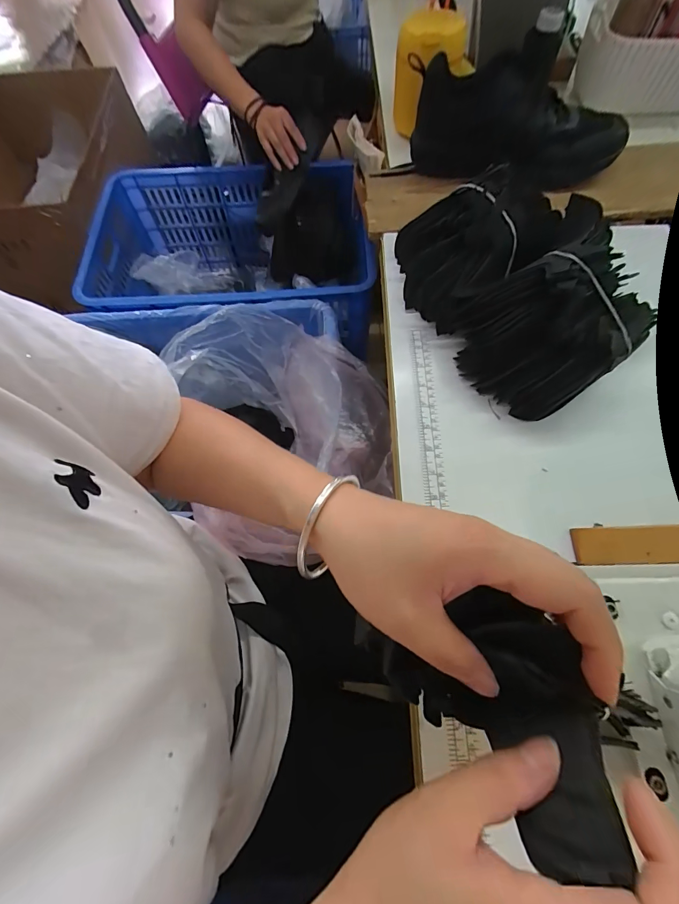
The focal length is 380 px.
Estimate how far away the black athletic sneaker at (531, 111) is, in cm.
49.5
